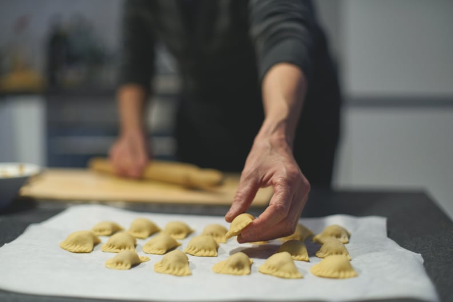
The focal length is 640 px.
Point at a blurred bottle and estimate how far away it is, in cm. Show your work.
Position in the image: (57, 54)
Edges: (55, 87), (58, 18)
Size in pixels = sqrt((58 - 55)^2 + (87 - 18)^2) = 69 px
Actual size ≈ 32.1 cm
Depth = focal length * actual size / size in pixels = 640 * 32.1 / 69 = 297.7 cm
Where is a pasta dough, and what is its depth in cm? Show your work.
Position in the image: (334, 267)
Edges: (310, 267), (353, 269)
Size in pixels = sqrt((353 - 310)^2 + (269 - 267)^2) = 43 px
Actual size ≈ 6.4 cm
Depth = focal length * actual size / size in pixels = 640 * 6.4 / 43 = 95.3 cm
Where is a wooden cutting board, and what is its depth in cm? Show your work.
Position in the image: (127, 189)
Edges: (24, 186), (269, 196)
Size in pixels = sqrt((269 - 24)^2 + (196 - 186)^2) = 245 px
Actual size ≈ 55.9 cm
Depth = focal length * actual size / size in pixels = 640 * 55.9 / 245 = 146.0 cm
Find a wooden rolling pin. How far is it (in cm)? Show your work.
Position in the image: (169, 173)
Edges: (88, 163), (222, 179)
Size in pixels = sqrt((222 - 88)^2 + (179 - 163)^2) = 135 px
Actual size ≈ 31.2 cm
Depth = focal length * actual size / size in pixels = 640 * 31.2 / 135 = 147.9 cm
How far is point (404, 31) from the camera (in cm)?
246.5
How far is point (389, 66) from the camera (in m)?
2.489
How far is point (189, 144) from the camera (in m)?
1.908
